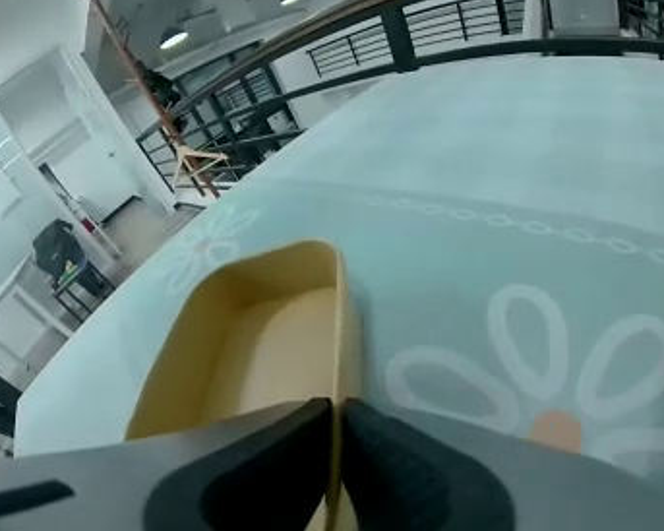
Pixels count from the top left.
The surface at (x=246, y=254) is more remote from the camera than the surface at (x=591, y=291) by 164 mm.
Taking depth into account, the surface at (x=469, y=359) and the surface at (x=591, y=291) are 79 mm apart.
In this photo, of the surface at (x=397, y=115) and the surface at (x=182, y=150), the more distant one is the surface at (x=182, y=150).
